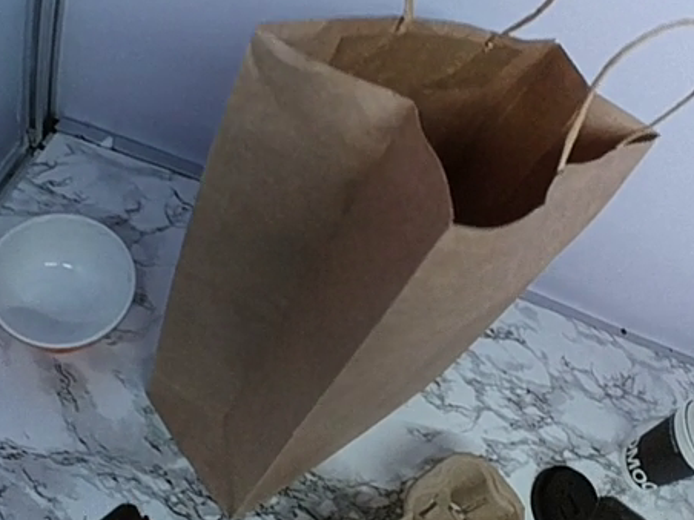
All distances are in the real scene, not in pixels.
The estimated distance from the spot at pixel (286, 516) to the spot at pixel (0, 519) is 21.2 cm.
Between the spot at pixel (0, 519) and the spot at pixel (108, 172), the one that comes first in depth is the spot at pixel (0, 519).
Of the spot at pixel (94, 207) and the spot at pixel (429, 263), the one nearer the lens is the spot at pixel (429, 263).
